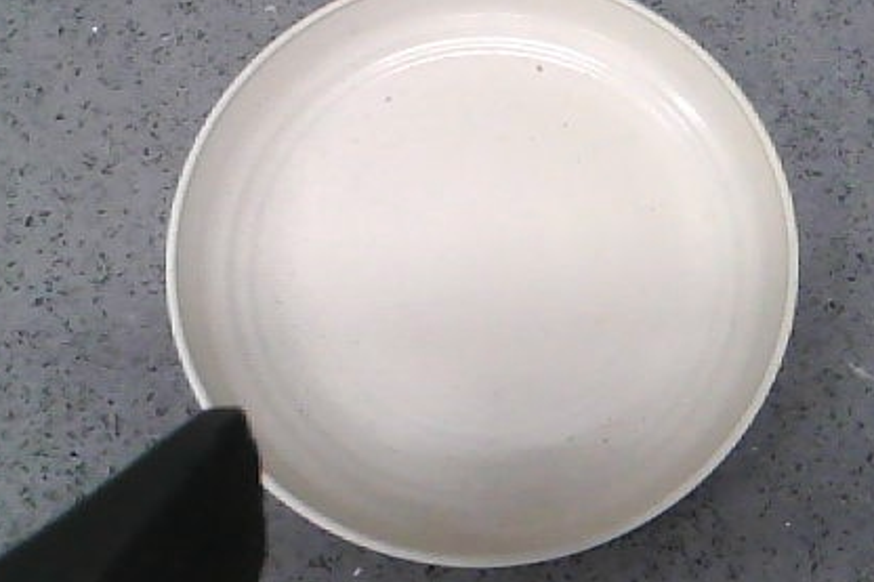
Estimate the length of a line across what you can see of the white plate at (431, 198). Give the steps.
Actual size ~ 19.7 cm
Opposite edges: (294, 25), (672, 501)
Size in pixels = sqrt((672 - 294)**2 + (501 - 25)**2) = 608 px
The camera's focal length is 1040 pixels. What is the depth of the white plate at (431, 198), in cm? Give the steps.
Depth = focal length * actual size / size in pixels = 1040 * 19.7 / 608 = 33.7 cm
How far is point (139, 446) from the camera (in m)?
0.327
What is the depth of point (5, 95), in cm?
36.6
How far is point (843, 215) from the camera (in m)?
0.375
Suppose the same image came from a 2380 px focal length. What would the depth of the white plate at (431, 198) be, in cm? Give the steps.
Depth = focal length * actual size / size in pixels = 2380 * 19.7 / 608 = 77.1 cm
